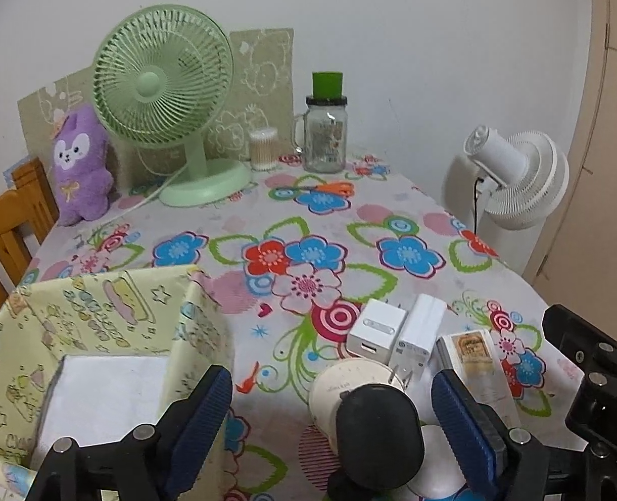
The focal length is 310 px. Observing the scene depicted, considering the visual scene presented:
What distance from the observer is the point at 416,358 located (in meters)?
0.206

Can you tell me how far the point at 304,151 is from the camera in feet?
1.821

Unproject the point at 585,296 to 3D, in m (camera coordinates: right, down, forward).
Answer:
(1.098, 0.145, 0.860)

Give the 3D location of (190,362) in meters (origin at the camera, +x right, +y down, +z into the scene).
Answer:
(-0.062, 0.056, 0.145)

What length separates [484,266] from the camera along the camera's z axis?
0.339 meters

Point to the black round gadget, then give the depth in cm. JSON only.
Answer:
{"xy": [377, 444], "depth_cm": 15.5}

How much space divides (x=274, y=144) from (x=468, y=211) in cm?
68.6

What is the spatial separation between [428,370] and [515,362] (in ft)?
0.296

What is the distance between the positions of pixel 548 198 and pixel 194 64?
731 mm

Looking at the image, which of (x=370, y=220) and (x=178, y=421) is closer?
(x=178, y=421)

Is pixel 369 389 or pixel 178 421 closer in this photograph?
pixel 178 421

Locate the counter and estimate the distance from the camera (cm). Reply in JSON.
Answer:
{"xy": [276, 217], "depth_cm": 43.6}

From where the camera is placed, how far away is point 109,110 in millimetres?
344

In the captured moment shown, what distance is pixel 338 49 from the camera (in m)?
0.557

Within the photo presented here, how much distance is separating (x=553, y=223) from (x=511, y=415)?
1.221 meters

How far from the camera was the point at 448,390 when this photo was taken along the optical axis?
8.6 cm

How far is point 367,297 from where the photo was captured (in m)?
0.301

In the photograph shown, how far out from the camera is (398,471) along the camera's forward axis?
141mm

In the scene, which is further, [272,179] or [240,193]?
[272,179]
